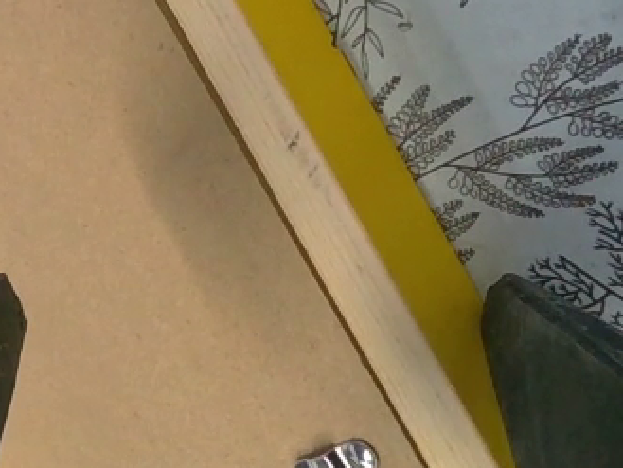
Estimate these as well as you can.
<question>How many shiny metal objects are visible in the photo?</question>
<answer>One</answer>
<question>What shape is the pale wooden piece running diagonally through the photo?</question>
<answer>A long, straight strip</answer>
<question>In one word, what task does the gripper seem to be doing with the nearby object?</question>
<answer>Grasping</answer>
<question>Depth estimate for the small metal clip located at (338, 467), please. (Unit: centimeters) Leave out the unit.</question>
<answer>17.6</answer>
